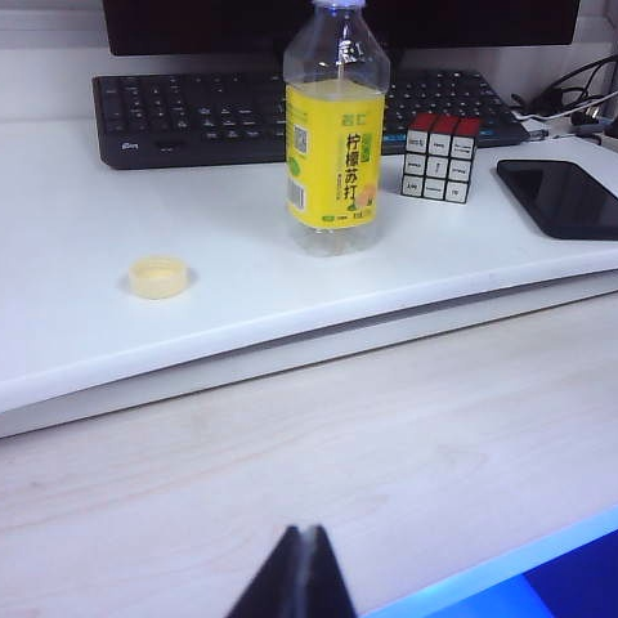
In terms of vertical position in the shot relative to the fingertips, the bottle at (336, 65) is further up.
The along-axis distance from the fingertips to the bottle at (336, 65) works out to 31 centimeters.
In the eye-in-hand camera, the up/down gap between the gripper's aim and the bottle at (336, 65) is 4 centimeters up.
